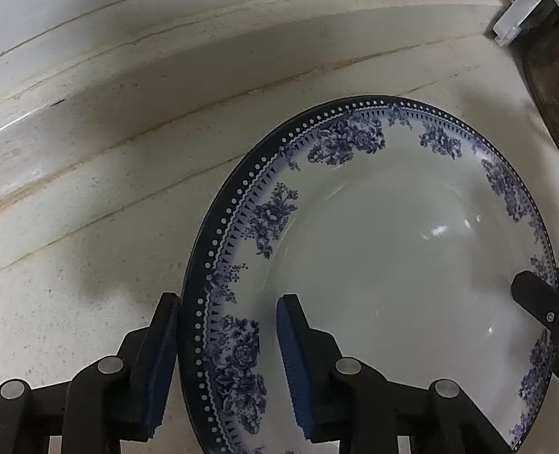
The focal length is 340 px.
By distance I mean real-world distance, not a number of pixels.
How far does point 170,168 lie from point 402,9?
0.15m

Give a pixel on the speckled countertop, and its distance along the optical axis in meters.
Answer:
(25, 197), 0.115 meters

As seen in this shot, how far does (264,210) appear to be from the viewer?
125 mm

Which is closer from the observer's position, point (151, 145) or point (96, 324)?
point (96, 324)

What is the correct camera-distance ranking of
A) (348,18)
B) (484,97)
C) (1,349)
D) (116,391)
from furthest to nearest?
(484,97) > (348,18) > (1,349) > (116,391)

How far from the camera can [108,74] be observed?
0.310 ft

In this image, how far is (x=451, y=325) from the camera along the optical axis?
14.5 cm

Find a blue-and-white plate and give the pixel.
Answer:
[386, 241]

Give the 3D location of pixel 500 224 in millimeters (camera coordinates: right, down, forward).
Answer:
(127, 0, 161)

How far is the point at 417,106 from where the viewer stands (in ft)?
0.51

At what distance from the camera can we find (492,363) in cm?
14.6

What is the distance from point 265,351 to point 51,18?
134 millimetres

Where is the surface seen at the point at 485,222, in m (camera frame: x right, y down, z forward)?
(0.115, -0.002, 0.161)

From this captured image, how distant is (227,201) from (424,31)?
0.18 metres

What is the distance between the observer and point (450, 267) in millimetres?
151

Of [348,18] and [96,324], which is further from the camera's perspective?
[348,18]

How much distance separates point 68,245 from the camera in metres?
0.12

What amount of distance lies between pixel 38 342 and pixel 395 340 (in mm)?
150

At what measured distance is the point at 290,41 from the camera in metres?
0.13
